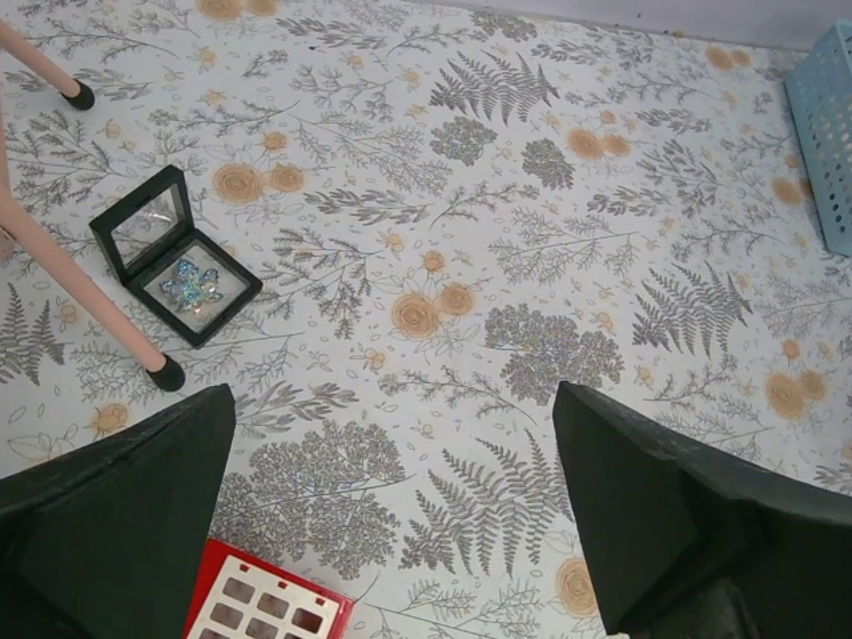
Prompt: If someone behind the camera can't find the pink stand leg located at (36, 242), should I say check to the right or left of the brooch located at (191, 282)?
Options: right | left
Response: left

Prompt: With +z pointing forward from the camera, does the brooch located at (191, 282) have the greater z coordinate compared with the pink stand leg located at (36, 242)?
Options: yes | no
Response: yes

Prompt: If the pink stand leg located at (36, 242) and the brooch located at (191, 282) traded places, would the brooch located at (191, 282) end up to the left or right of the pink stand leg located at (36, 242)?
Options: right | left
Response: left

